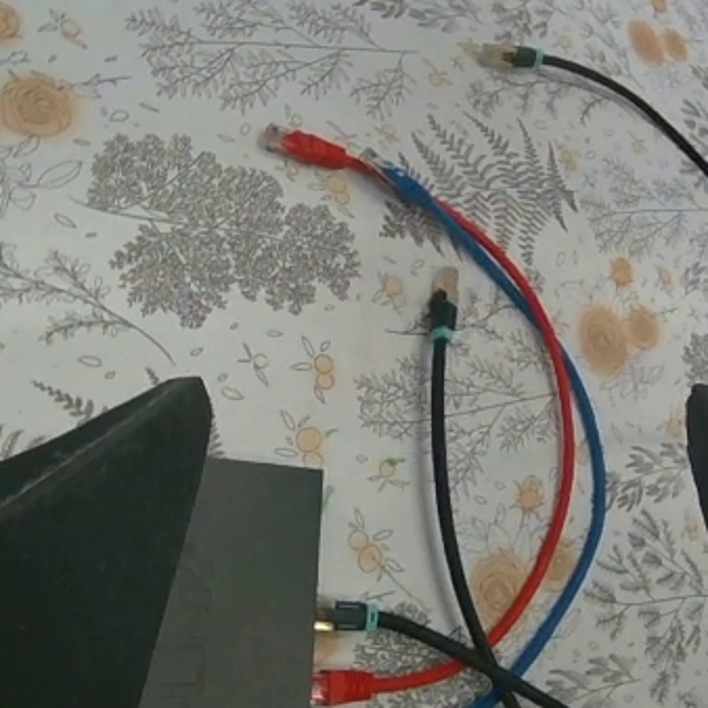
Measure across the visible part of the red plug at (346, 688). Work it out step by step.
Physical size ≈ 2.6 cm
Edges: (313, 688), (373, 688)
Apparent size = 373 − 313 = 60 px
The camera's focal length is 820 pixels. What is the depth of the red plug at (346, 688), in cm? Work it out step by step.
Distance = focal length × physical size ÷ apparent size = 820 × 2.6 ÷ 60 = 35.5 cm
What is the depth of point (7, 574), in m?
0.083
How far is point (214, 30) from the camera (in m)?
0.404
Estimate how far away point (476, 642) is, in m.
0.385
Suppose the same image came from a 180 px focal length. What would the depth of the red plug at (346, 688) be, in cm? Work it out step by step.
Distance = focal length × physical size ÷ apparent size = 180 × 2.6 ÷ 60 = 7.8 cm
